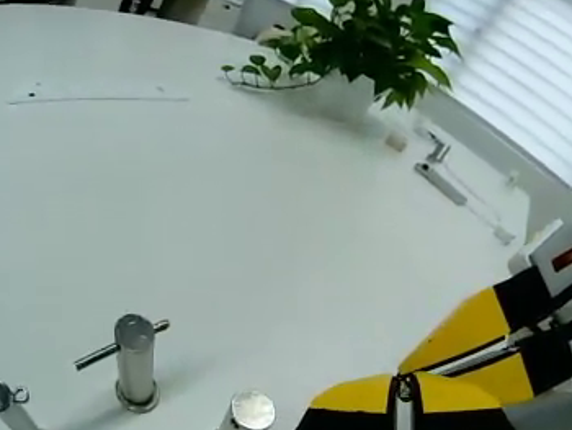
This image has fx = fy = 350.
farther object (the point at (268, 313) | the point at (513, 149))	the point at (513, 149)
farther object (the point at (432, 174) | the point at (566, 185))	the point at (566, 185)
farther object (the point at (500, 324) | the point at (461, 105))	the point at (461, 105)
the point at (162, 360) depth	19.6 centimetres
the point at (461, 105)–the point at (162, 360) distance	235.9 centimetres
